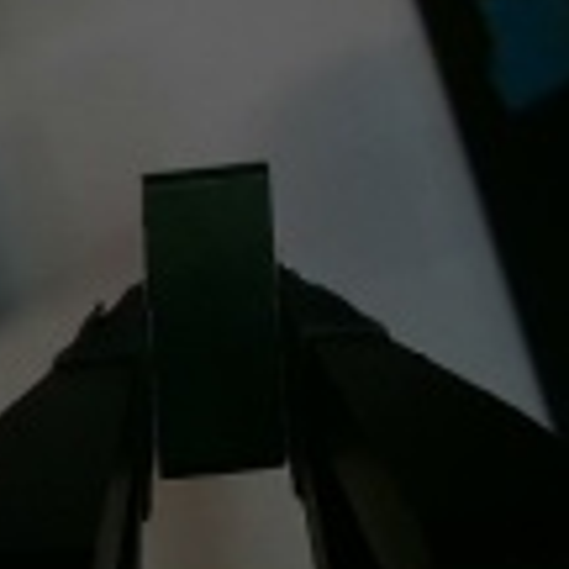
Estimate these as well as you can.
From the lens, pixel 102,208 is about 0.201m away.
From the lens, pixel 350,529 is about 0.117m away.
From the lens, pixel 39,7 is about 0.199m away.
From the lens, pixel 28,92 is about 0.199m away.
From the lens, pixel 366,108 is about 0.209m away.
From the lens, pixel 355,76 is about 0.208m away.
